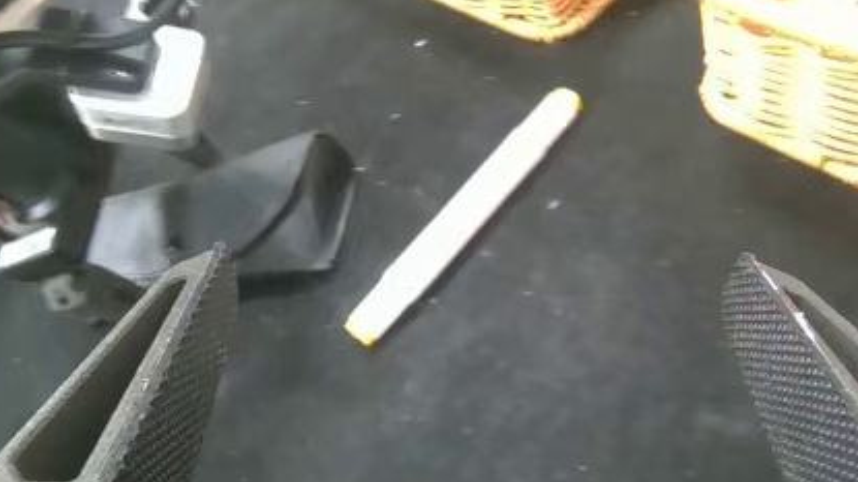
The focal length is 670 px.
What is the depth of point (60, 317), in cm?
41.3
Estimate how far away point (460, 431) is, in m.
0.27
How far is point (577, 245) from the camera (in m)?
0.29
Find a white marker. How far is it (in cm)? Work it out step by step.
Position in the image: (501, 174)
Edge pixels: (356, 336), (574, 93)
Size in pixels = √((574 - 356)² + (336 - 93)²) = 326 px
Real size ≈ 15.5 cm
Depth = focal length · real size / size in pixels = 670 · 15.5 / 326 = 31.9 cm
